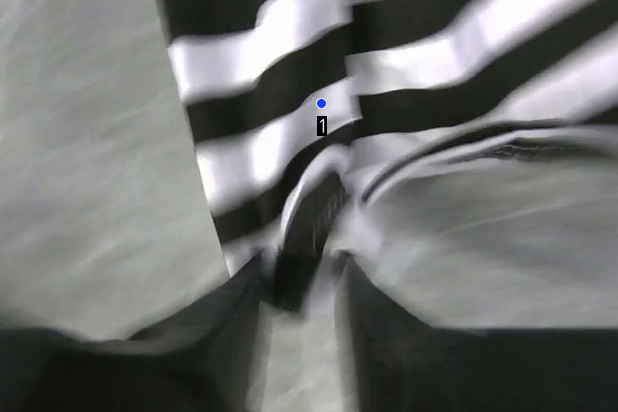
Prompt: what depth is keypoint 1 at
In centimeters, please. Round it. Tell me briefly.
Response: Somewhere near 18 centimetres.

